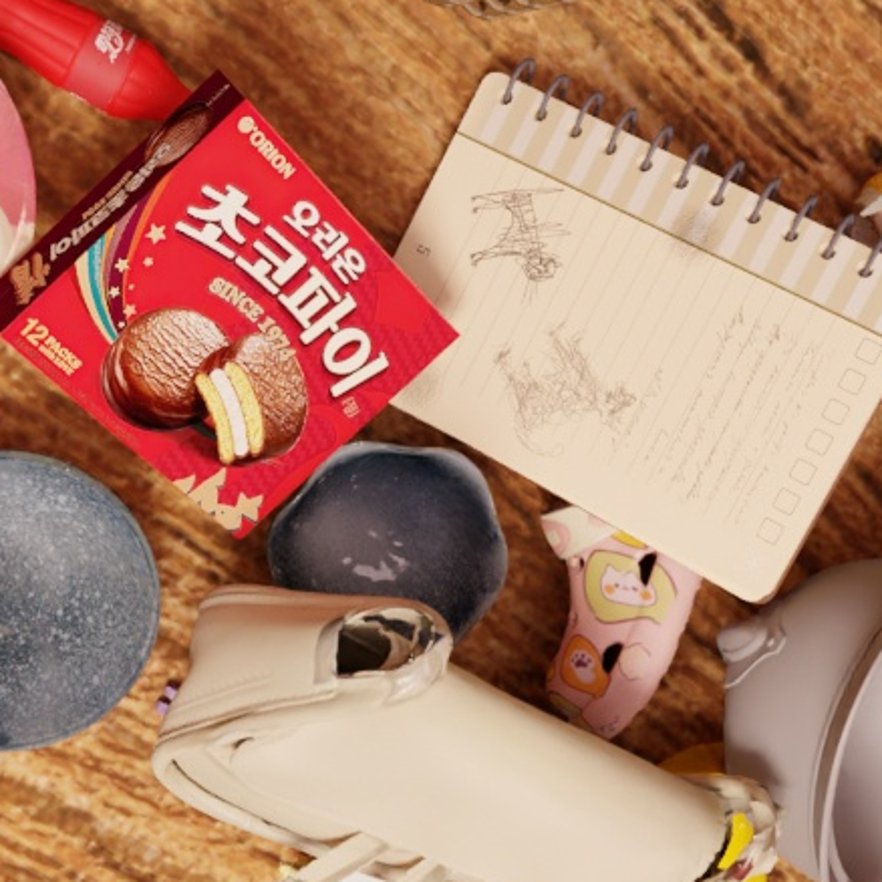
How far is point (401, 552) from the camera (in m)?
0.83
